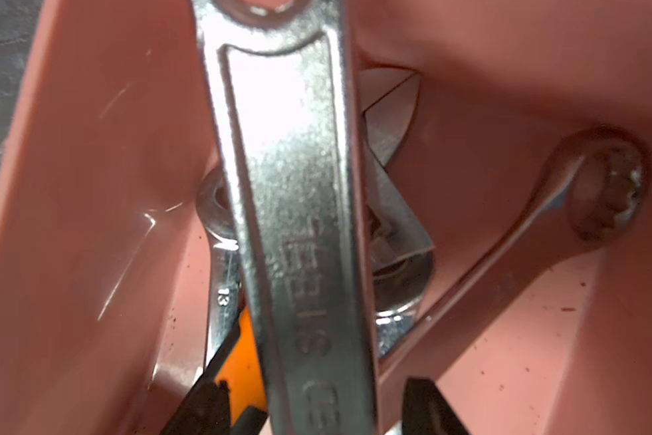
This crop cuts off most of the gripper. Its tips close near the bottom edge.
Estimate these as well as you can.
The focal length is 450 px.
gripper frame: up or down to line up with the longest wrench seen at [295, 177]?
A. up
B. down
A
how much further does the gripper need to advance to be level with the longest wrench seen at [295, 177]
0.7 cm
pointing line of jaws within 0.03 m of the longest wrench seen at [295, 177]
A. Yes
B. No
B
